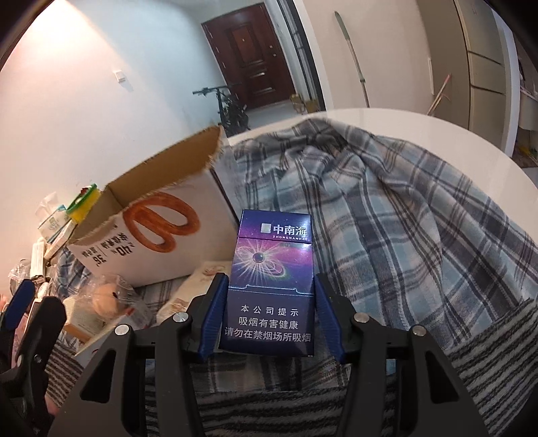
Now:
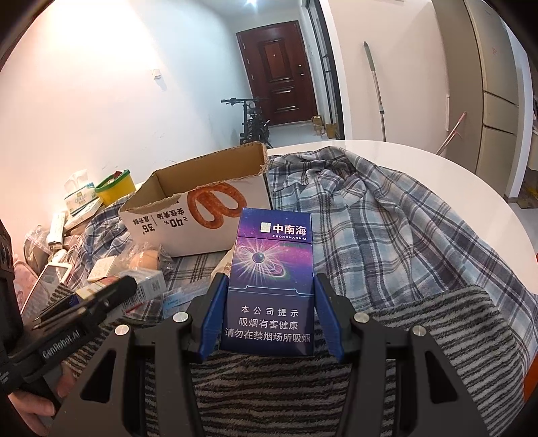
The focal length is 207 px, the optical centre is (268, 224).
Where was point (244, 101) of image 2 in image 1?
[217, 89]
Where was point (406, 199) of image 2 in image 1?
[419, 175]
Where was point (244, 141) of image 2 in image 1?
hidden
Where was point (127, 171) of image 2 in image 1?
[94, 186]
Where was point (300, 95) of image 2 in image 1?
[275, 76]
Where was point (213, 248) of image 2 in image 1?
[174, 274]
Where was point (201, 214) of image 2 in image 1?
[146, 237]
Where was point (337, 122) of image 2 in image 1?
[316, 98]
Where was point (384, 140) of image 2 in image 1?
[368, 106]
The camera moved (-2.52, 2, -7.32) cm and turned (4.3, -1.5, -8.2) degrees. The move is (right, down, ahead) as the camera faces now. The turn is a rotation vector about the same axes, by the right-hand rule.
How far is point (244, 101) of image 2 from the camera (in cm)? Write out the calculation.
Same point in image 1: (217, 89)
Lens distortion: too large to triangulate
Estimated depth ≈ 188.9 cm
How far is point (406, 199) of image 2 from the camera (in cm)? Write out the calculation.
Same point in image 1: (419, 175)
Lens distortion: too large to triangulate
Estimated depth ≈ 24.1 cm
